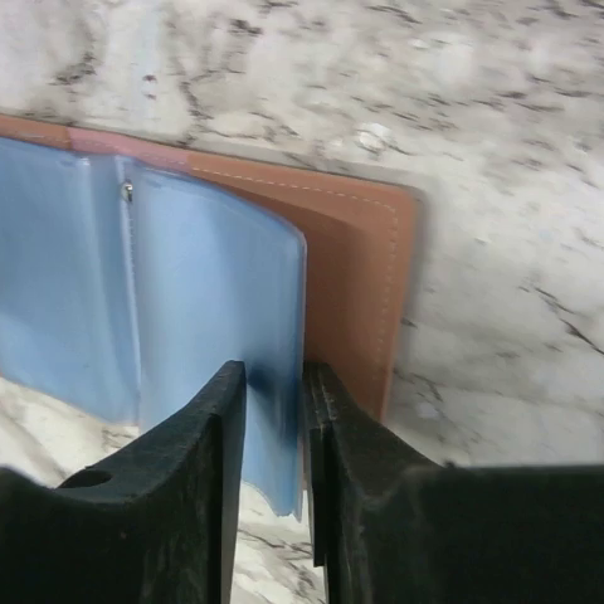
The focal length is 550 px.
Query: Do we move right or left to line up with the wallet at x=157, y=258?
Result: left
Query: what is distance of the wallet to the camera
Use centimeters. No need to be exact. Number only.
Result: 16
